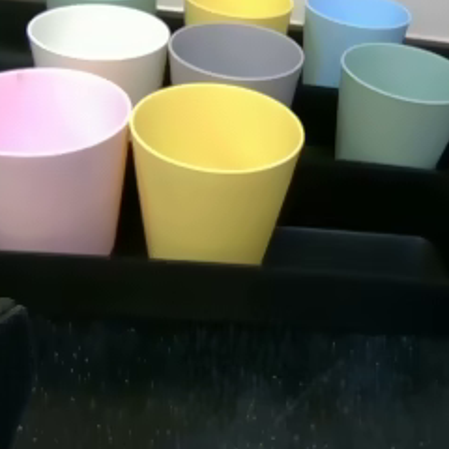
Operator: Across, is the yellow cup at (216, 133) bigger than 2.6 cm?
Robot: yes
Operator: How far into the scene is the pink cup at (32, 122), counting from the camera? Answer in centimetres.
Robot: 27.8 cm.
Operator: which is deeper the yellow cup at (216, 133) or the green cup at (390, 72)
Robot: The green cup, I'd say.
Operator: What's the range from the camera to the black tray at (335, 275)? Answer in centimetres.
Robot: The camera is 26.3 cm from the black tray at (335, 275).
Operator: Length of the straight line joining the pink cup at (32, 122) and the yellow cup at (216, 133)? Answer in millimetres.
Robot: 85 mm
